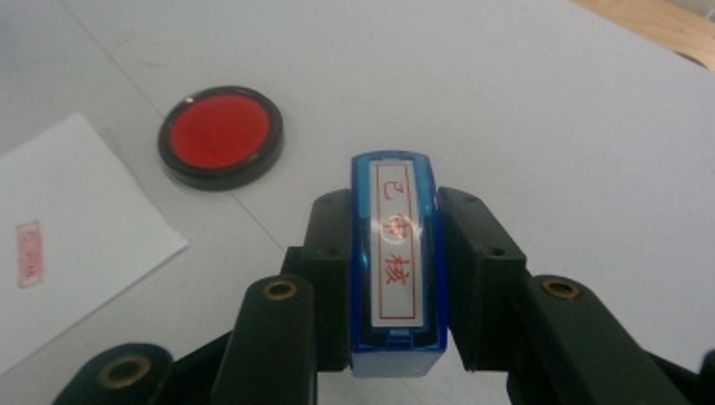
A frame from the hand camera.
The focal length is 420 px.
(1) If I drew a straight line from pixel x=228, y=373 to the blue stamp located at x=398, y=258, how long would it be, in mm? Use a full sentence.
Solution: The vector from pixel x=228, y=373 to the blue stamp located at x=398, y=258 has a length of 43 mm.
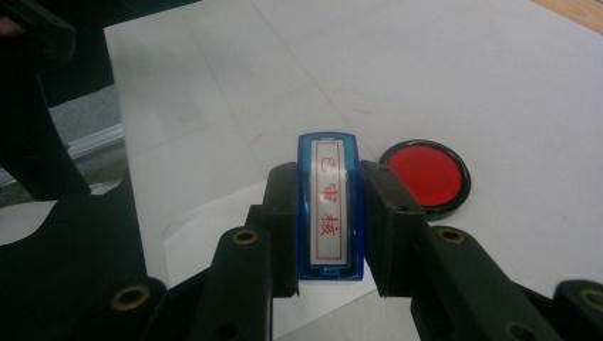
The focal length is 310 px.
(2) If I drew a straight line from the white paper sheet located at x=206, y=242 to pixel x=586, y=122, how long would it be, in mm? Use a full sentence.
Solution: The vector from the white paper sheet located at x=206, y=242 to pixel x=586, y=122 has a length of 335 mm.
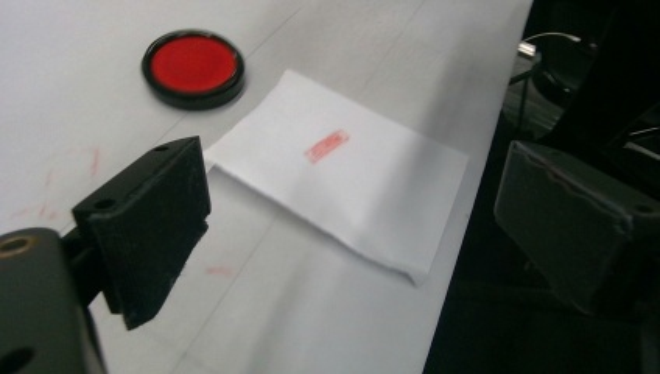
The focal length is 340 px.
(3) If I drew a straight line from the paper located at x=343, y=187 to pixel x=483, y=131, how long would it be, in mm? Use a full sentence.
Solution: The vector from the paper located at x=343, y=187 to pixel x=483, y=131 has a length of 133 mm.
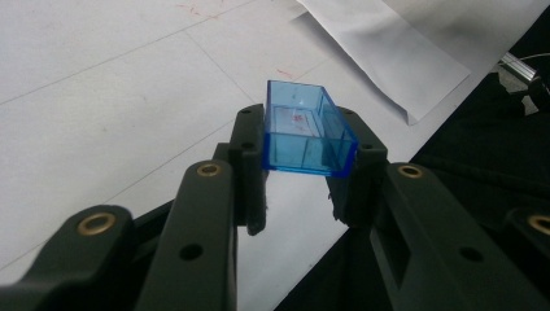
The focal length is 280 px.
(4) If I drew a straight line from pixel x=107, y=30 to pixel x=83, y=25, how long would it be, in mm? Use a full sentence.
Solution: The vector from pixel x=107, y=30 to pixel x=83, y=25 has a length of 17 mm.
